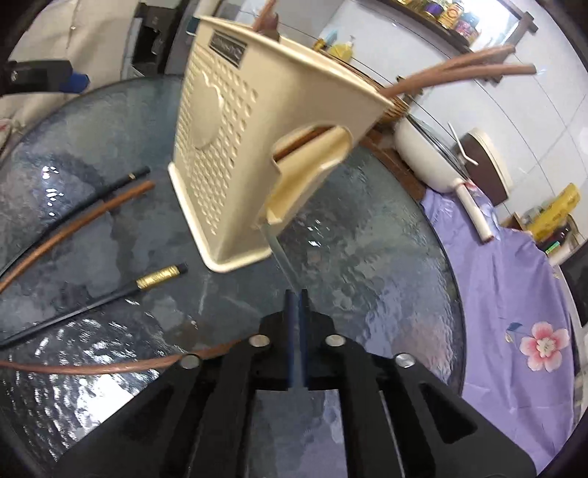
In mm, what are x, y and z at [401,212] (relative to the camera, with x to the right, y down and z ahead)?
(206, -48, 398)

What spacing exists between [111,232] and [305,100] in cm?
17.8

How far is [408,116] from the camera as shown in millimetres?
557

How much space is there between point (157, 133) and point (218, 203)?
0.655 feet

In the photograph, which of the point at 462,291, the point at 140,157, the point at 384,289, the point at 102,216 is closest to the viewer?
the point at 102,216

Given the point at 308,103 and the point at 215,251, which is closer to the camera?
the point at 308,103

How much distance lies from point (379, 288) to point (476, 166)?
703mm

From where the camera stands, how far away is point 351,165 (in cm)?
40.6

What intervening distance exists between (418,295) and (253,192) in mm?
279

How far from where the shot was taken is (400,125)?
582 millimetres

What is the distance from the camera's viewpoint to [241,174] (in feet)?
0.34

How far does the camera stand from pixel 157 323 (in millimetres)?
128

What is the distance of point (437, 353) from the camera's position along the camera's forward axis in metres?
0.23

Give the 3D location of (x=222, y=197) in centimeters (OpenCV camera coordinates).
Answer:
(-4.2, -2.3, 12.6)

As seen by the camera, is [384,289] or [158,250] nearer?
[158,250]

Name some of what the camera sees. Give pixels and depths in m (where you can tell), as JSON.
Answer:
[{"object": "brown chopstick", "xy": [92, 368]}, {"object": "holder", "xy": [257, 147], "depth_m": 0.088}]

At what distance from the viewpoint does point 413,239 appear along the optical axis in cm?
36.0

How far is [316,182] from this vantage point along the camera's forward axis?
0.451 feet
